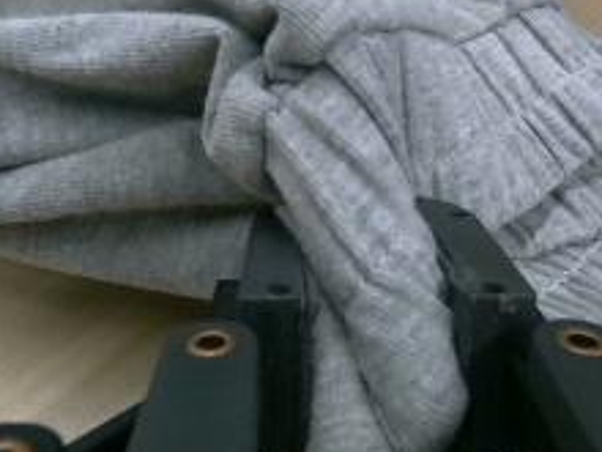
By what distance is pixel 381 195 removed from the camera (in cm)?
8.8

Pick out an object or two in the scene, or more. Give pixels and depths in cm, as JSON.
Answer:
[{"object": "garment", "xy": [376, 289], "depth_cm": 8.2}]

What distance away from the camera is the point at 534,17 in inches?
5.05

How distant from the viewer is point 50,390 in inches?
5.42

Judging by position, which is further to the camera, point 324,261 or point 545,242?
point 545,242

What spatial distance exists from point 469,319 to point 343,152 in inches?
1.19

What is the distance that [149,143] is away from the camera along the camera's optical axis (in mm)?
101

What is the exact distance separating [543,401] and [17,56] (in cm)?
9.2

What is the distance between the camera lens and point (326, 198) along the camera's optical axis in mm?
86

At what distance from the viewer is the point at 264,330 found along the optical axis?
0.078 metres

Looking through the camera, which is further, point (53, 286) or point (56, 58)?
point (53, 286)

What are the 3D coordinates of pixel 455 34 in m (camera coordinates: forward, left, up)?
(0.111, -0.030, 0.037)

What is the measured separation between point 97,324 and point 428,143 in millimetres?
95

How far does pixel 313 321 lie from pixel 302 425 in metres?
0.015

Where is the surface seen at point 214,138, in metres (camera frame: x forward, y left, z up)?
(0.091, 0.013, 0.013)

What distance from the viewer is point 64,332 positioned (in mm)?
147

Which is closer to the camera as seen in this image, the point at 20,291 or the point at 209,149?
the point at 209,149

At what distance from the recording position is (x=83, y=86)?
0.099m
